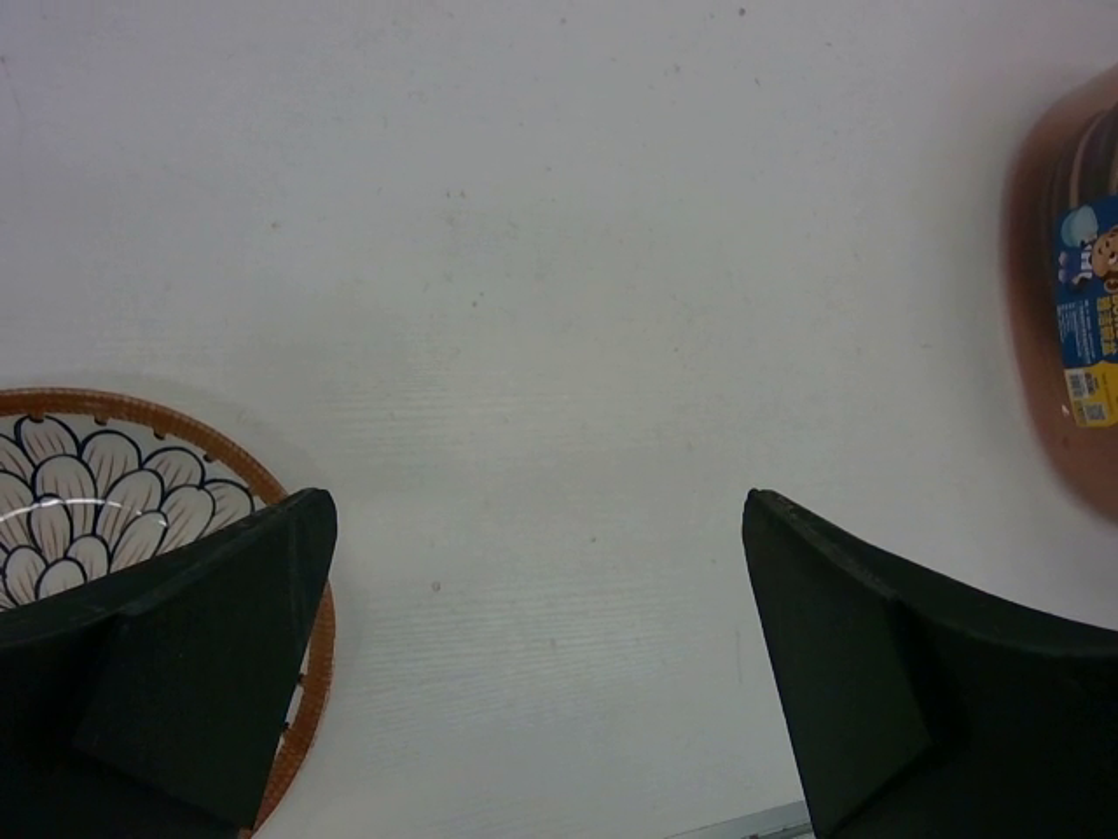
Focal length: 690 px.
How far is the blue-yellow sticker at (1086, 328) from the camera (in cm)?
43.9
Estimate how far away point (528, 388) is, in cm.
35.0
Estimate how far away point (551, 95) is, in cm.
37.4
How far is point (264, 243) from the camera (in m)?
0.31
